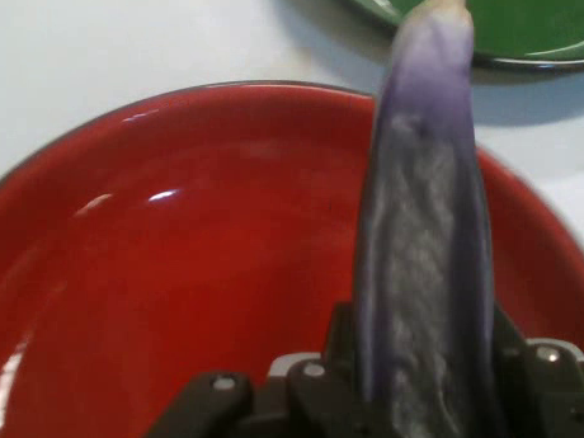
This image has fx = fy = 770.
[request] For this image, determine the depth of the eggplant at <422, 235>.
[reply] About 6.6 inches.
[request] What is the depth value of the red plate at <118, 325>?
[reply] About 11.3 inches.
[request] Tell me how far into the scene the spot at pixel <536, 254> sits, measured from the camera.
[reply] About 11.2 inches.
[request] is the spot at pixel <413, 334> behind the spot at pixel <227, 164> depth-wise
(Y/N)
[reply] N.
